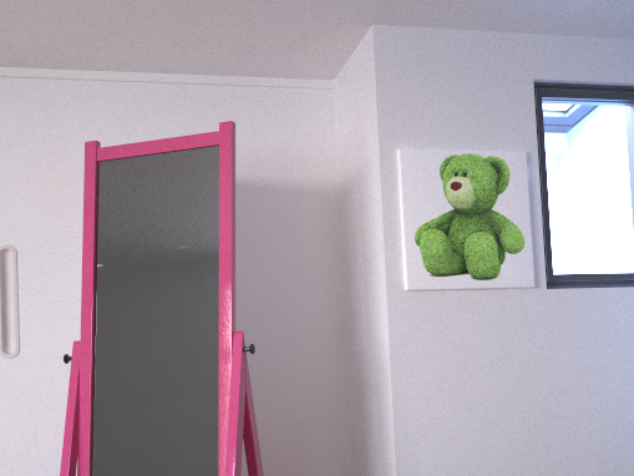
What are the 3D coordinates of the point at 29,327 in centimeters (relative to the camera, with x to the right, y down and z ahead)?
(-89, 28, 338)

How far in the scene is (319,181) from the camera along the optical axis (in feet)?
12.3

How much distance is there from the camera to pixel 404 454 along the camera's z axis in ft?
11.0

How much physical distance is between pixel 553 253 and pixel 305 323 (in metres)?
0.85

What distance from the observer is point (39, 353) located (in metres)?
3.38

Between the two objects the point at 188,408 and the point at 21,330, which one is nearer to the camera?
the point at 188,408

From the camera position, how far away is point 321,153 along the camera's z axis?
3778 millimetres

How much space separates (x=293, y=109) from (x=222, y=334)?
3.45ft

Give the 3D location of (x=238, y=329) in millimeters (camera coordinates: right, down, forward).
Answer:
(-258, 301, 3601)

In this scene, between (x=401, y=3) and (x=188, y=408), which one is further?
(x=401, y=3)

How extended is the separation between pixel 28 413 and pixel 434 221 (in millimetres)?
1389

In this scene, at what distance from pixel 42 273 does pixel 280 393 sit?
2.83 ft

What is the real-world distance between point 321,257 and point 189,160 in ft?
2.45

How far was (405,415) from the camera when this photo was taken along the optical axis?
3.37 m

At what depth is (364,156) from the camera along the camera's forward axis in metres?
3.56

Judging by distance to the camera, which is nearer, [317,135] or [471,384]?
[471,384]

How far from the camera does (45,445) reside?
11.0 feet

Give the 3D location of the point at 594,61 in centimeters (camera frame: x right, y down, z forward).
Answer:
(93, -59, 375)

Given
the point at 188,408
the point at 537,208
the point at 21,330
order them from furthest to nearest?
the point at 537,208, the point at 21,330, the point at 188,408

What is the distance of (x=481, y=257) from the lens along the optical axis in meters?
3.50

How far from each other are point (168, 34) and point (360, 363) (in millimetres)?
1209

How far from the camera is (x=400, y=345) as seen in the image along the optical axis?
3.39 meters

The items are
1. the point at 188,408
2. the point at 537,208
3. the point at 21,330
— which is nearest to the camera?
the point at 188,408
